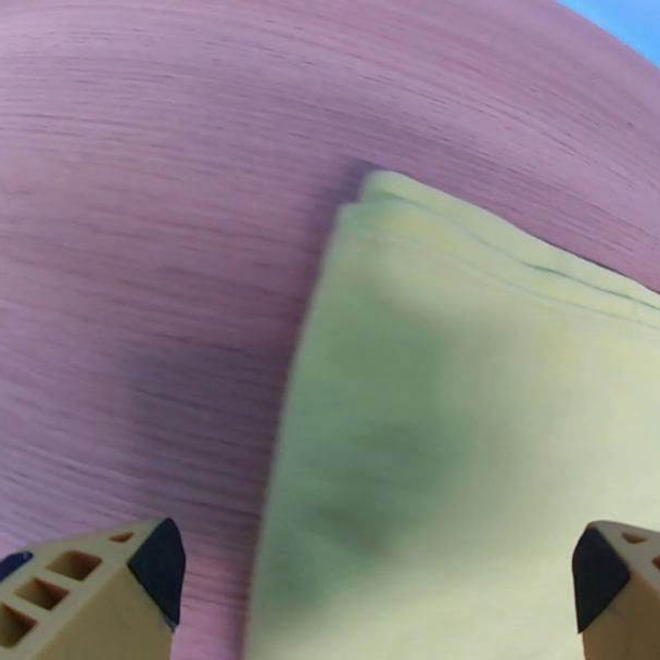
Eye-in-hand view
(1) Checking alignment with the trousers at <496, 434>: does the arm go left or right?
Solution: right
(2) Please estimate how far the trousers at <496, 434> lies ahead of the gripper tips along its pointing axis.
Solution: 6.3 centimetres
